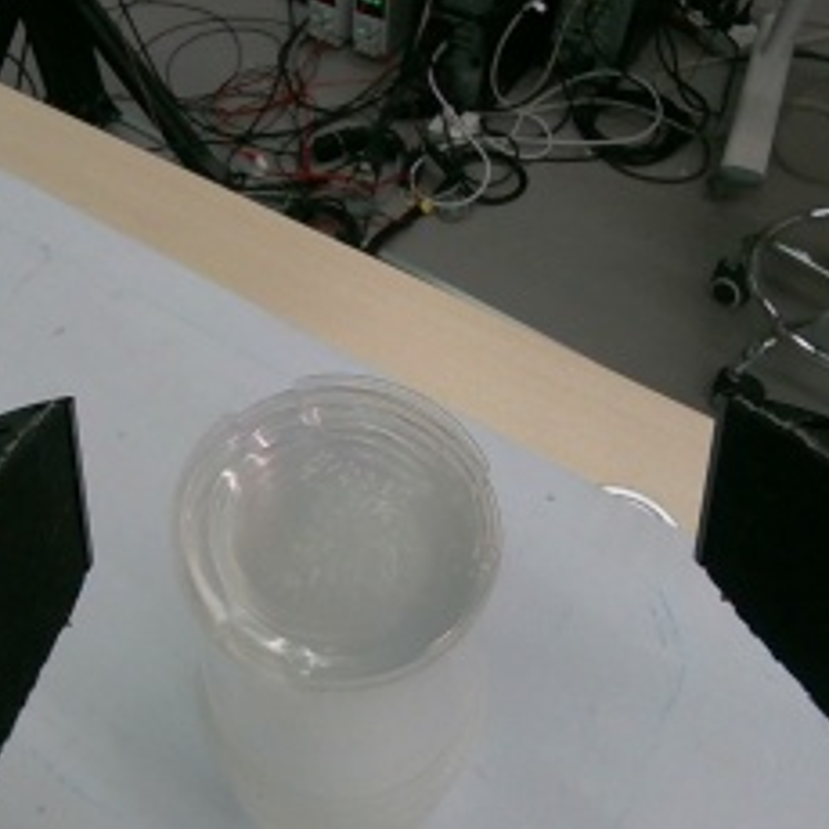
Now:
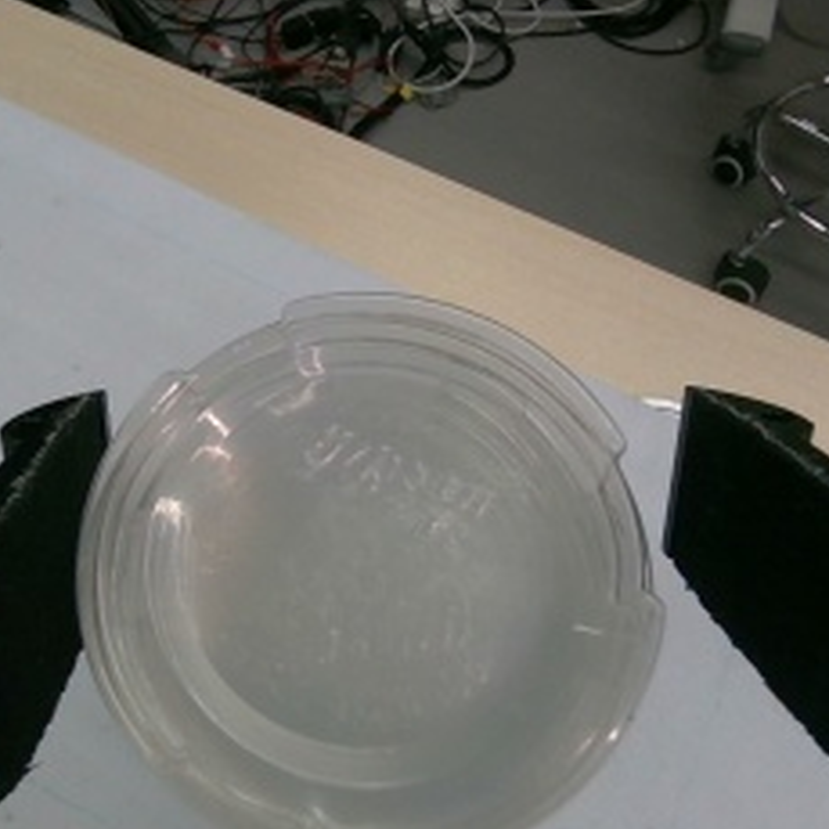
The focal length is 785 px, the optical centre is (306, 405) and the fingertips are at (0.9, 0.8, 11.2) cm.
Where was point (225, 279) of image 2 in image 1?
[251, 367]
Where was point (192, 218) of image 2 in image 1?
[226, 315]
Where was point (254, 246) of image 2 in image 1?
[277, 342]
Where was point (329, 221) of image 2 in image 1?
[343, 324]
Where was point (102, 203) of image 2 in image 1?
[151, 299]
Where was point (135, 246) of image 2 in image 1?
[177, 336]
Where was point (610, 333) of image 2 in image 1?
[579, 431]
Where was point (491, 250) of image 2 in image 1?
[479, 356]
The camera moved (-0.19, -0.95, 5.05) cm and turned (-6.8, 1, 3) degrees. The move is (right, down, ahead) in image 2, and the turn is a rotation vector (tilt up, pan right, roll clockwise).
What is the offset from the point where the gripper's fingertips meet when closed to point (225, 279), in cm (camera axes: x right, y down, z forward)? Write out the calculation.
In image 1: (251, 367)
Lens distortion: small
Without the rotation = (251, 367) rotated by (6.8, -1, -3) degrees = (232, 276)
Parallax in x = 232 − 225 = 7 px, too small to triangulate
Depth ≈ 29.8 cm
Right of the camera = (x − centre x) × depth ÷ focal length = (225 − 306) × 29.8 ÷ 785 = -3.1 cm
Down from the camera = (y − centre y) × depth ÷ focal length = (279 − 405) × 29.8 ÷ 785 = -4.8 cm
From the fingertips = (right, down, depth) − fingertips = (-3.1, -4.8, 29.8) − (0.9, 0.8, 11.2) = (-4.0, -5.6, 18.6) cm
Between the fingers? no
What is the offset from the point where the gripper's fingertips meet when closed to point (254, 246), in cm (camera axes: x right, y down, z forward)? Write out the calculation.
In image 1: (277, 342)
Lens distortion: small
Without the rotation = (277, 342) rotated by (6.8, -1, -3) degrees = (257, 249)
Parallax in x = 257 − 254 = 3 px, too small to triangulate
Depth ≈ 30.4 cm
Right of the camera = (x − centre x) × depth ÷ focal length = (254 − 306) × 30.4 ÷ 785 = -2.0 cm
Down from the camera = (y − centre y) × depth ÷ focal length = (246 − 405) × 30.4 ÷ 785 = -6.2 cm
From the fingertips = (right, down, depth) − fingertips = (-2.0, -6.2, 30.4) − (0.9, 0.8, 11.2) = (-2.9, -7.0, 19.2) cm
Between the fingers? no
